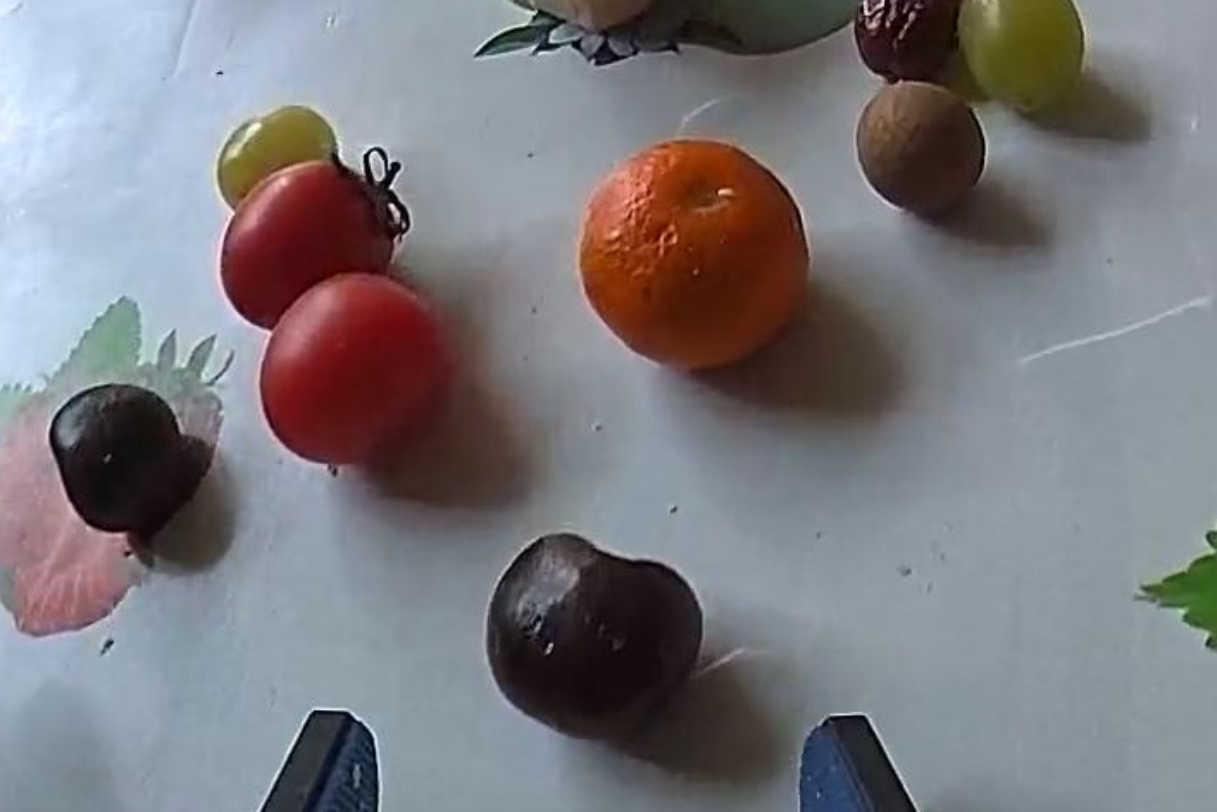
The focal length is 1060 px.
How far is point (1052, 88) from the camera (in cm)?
16.4
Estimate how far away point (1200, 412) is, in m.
0.141
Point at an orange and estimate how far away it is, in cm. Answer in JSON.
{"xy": [693, 262], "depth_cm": 14.9}
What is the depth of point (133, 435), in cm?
17.6
